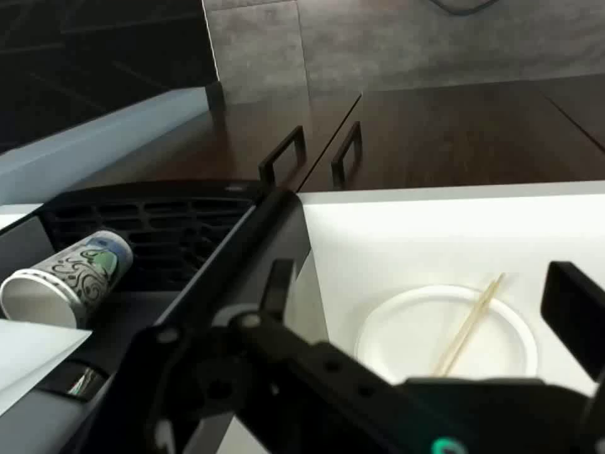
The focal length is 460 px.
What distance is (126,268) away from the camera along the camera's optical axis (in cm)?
57.0

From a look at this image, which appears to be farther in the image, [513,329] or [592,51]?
[592,51]

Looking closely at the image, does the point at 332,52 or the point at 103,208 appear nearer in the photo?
the point at 103,208

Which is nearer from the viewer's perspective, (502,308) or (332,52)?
(502,308)

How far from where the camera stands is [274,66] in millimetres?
1452

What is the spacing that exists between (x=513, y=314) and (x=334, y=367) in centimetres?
51.2

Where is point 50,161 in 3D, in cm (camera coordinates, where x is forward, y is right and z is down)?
(74.5, -39.0, -10.1)

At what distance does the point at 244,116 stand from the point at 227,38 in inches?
19.41

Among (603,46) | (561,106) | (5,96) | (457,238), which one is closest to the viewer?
(457,238)

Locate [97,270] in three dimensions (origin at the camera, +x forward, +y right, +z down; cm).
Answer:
(51.1, -21.9, 4.6)

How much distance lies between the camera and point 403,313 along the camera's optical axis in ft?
1.92

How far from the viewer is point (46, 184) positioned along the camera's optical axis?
734 mm

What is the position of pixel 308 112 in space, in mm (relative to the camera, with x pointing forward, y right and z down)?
(1075, 15, -266)

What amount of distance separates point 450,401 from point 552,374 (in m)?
0.59

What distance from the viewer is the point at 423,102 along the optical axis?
1.06 m

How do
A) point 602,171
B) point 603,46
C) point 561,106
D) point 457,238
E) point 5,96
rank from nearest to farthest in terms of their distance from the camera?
point 457,238
point 602,171
point 561,106
point 603,46
point 5,96

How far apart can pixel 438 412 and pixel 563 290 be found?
82 millimetres

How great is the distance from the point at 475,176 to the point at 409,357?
0.853 feet

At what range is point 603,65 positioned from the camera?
118.5cm

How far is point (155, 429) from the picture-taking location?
0.271 feet

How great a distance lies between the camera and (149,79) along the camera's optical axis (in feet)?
4.73

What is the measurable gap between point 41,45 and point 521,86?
1.27 meters

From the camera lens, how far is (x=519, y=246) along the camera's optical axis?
507 millimetres
